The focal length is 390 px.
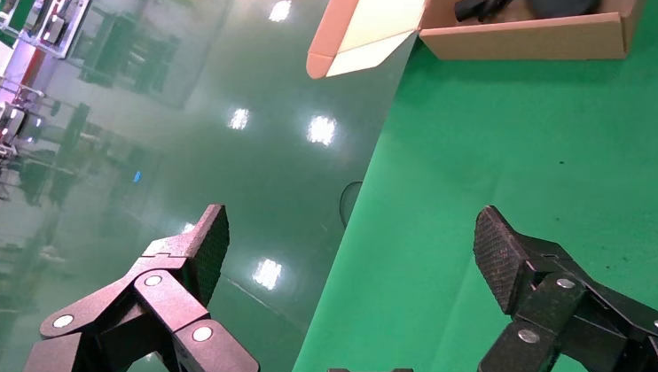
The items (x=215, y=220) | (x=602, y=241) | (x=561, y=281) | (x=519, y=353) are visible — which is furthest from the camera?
(x=602, y=241)

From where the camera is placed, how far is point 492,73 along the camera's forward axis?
0.390 metres

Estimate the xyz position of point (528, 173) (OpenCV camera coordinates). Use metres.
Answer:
(0.177, -0.011, 0.340)

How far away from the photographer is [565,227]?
31.1cm

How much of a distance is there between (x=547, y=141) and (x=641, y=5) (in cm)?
12.0

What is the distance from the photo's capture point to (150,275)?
0.108 metres

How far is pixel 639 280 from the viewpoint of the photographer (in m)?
0.274

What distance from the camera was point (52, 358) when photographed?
0.079 m

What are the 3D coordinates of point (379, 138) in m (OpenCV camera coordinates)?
(0.059, -0.055, 0.454)

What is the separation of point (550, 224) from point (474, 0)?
251 millimetres

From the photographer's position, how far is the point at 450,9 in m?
0.433

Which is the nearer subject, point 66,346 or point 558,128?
point 66,346

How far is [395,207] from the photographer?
41.4 centimetres

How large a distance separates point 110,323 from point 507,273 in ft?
0.396

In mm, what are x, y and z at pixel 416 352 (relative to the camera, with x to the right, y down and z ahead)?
(82, 157, 357)

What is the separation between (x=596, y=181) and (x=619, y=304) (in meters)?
0.253

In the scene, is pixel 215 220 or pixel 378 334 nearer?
pixel 215 220

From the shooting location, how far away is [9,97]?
458.5 cm

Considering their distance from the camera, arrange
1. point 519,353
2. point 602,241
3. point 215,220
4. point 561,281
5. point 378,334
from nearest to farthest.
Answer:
1. point 519,353
2. point 561,281
3. point 215,220
4. point 602,241
5. point 378,334

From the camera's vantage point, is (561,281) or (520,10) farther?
(520,10)

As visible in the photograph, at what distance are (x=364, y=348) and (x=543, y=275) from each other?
0.312 meters

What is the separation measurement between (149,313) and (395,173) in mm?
352

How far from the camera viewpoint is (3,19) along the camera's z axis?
13.781 ft
